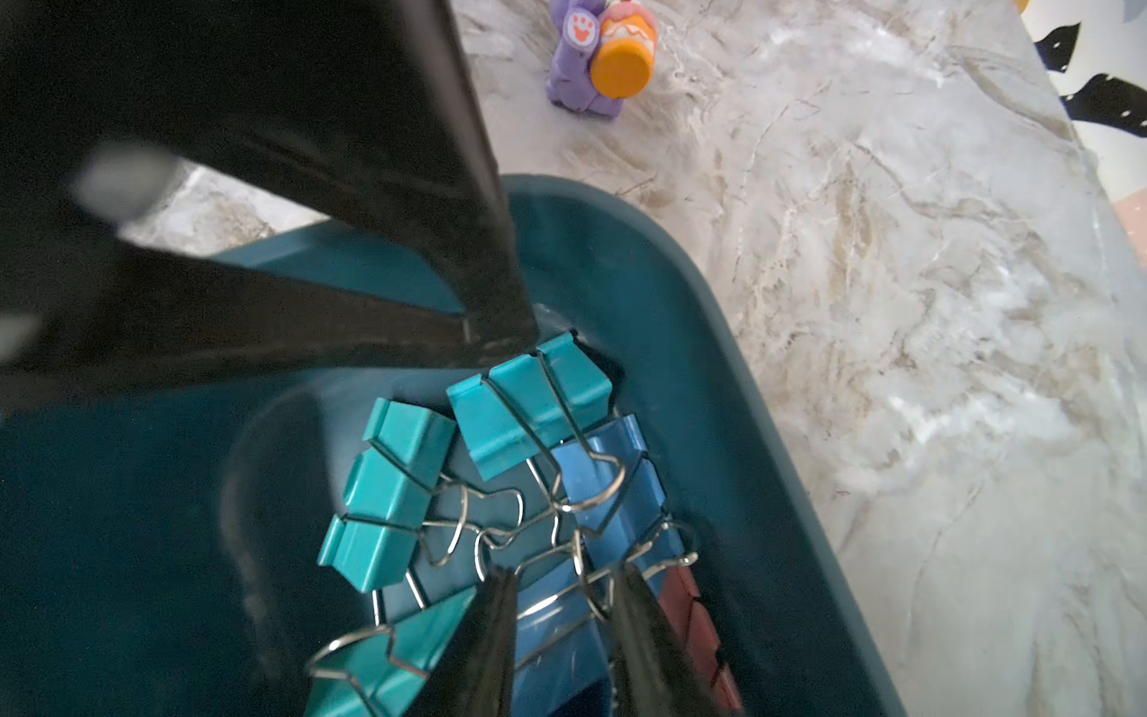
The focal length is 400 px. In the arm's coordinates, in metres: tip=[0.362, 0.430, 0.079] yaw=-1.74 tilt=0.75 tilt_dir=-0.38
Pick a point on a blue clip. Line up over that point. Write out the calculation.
Blue clip: at (559, 652)
Going straight down, the gripper lands at: (541, 547)
Error right in the picture ≈ 0.006 m
Error up in the picture ≈ -0.027 m
Picture right, in the arm's axes = (cos(yaw), sin(yaw)) = (cos(-1.74), sin(-1.74)) = (-0.168, -0.986)
Picture up, in the arm's axes = (-sin(yaw), cos(yaw)) = (0.986, -0.168)
Move = error right * picture right + error up * picture up = 0.006 * (-0.168, -0.986) + (-0.027) * (0.986, -0.168) = (-0.028, -0.001) m
New position = tip + move = (0.362, 0.430) + (-0.028, -0.001) = (0.334, 0.429) m
Length of the move = sqrt((-0.028)^2 + (-0.001)^2) = 0.028 m
Lined up already (within 0.02 m)? 0.028 >= 0.02, so no
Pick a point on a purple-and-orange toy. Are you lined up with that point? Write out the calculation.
Purple-and-orange toy: at (596, 55)
Going straight down, the gripper lands at: (541, 547)
Error right in the picture ≈ 0.015 m
Error up in the picture ≈ 0.170 m
Picture right, in the arm's axes = (cos(yaw), sin(yaw)) = (cos(-1.74), sin(-1.74)) = (-0.168, -0.986)
Picture up, in the arm's axes = (-sin(yaw), cos(yaw)) = (0.986, -0.168)
Move = error right * picture right + error up * picture up = 0.015 * (-0.168, -0.986) + 0.170 * (0.986, -0.168) = (0.165, -0.043) m
New position = tip + move = (0.362, 0.430) + (0.165, -0.043) = (0.527, 0.387) m
Length of the move = sqrt(0.165^2 + (-0.043)^2) = 0.171 m
Lined up (within 0.02 m)? 0.171 >= 0.02, so no
